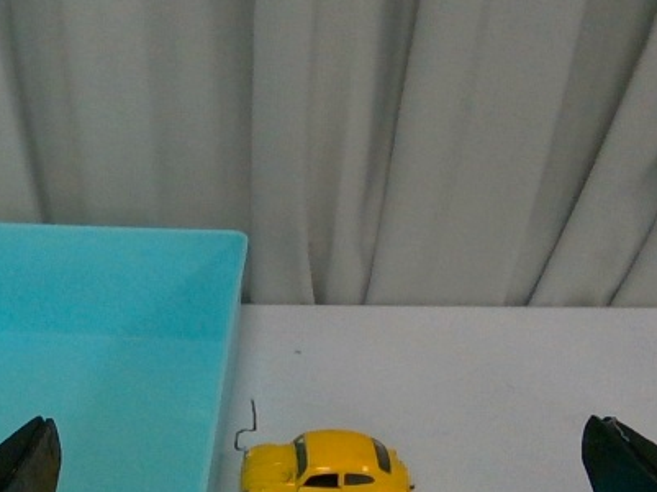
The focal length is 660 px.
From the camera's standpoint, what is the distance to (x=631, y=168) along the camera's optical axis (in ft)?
1.842

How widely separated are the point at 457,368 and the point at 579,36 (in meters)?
0.267

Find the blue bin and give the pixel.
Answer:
(82, 286)

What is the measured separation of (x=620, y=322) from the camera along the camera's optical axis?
62.4cm

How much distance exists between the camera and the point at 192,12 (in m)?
0.473

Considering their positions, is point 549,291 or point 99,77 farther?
point 549,291

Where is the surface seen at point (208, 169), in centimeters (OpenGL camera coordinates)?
(-9.8, 6.2, -53.2)

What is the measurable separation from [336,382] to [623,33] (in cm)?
33.9

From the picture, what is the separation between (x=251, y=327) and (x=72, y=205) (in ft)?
0.612

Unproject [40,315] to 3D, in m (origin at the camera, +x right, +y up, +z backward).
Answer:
(-0.242, -0.058, -0.524)

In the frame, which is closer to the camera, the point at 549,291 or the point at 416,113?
the point at 416,113

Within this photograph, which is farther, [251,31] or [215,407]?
[251,31]

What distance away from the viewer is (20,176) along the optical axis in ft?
1.661

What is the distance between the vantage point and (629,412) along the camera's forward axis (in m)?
0.512

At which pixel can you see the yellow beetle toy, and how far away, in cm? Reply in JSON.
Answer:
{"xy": [321, 474], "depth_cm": 38.2}

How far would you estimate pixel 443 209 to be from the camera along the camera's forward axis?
563 mm

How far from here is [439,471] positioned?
441mm

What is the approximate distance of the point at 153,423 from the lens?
452 mm

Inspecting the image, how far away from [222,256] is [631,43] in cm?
34.6
